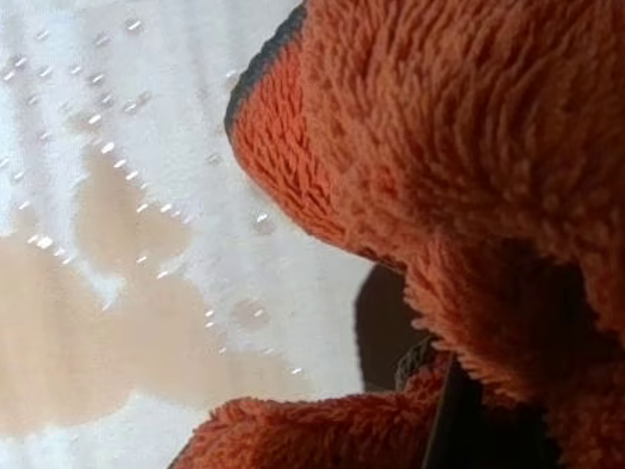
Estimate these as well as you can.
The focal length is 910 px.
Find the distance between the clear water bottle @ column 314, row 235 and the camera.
Not in the image
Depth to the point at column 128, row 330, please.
220 millimeters
